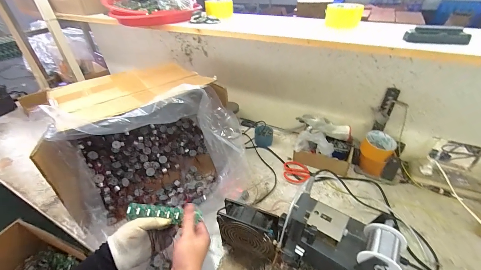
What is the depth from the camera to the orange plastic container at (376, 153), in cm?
66.6
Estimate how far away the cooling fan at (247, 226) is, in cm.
47.2
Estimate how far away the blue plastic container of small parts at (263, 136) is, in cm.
80.0
